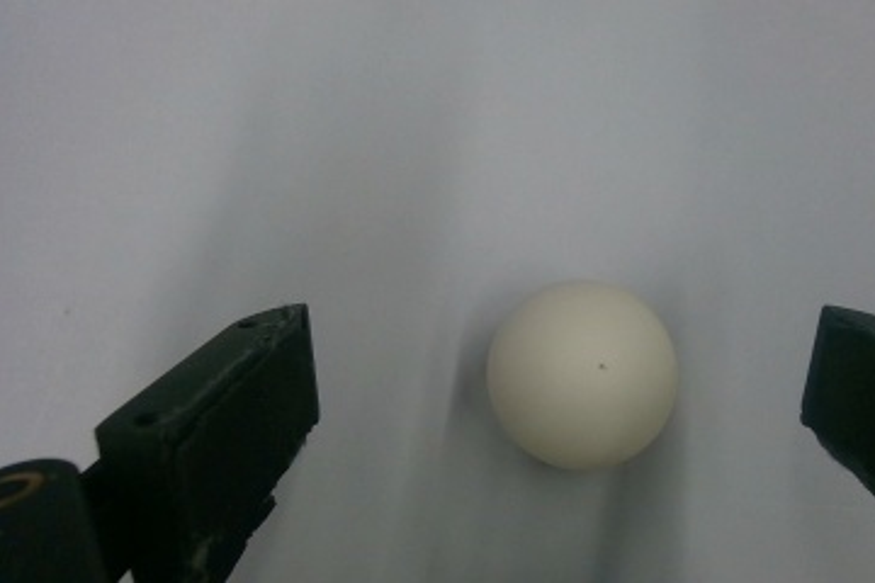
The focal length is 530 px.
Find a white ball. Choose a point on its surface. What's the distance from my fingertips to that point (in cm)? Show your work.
Where the fingertips would meet: pixel (560, 321), depth ≈ 11.2 cm
White ball: pixel (582, 358), depth ≈ 9.3 cm
Forward = object depth − fingertip depth = 9.3 − 11.2 = -1.9 cm
Right of the fingertips ≈ 0.2 cm
Down from the fingertips ≈ 0.5 cm
Distance = √(forward² + right² + down²) = √((-1.9)² + 0.2² + 0.5²) = 2.0 cm
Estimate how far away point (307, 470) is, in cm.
12.7
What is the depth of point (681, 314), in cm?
13.5
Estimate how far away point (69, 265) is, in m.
0.140
